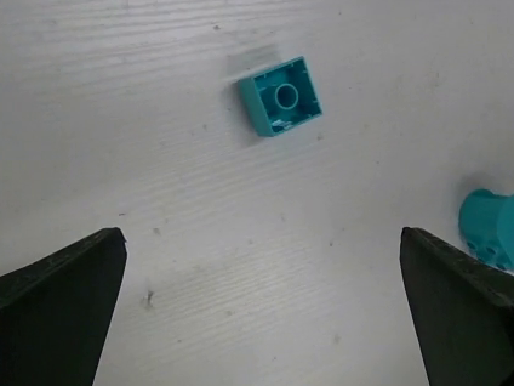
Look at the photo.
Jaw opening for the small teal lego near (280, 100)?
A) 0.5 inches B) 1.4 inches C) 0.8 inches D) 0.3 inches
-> B
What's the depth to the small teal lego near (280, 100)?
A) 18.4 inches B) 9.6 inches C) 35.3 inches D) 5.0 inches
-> B
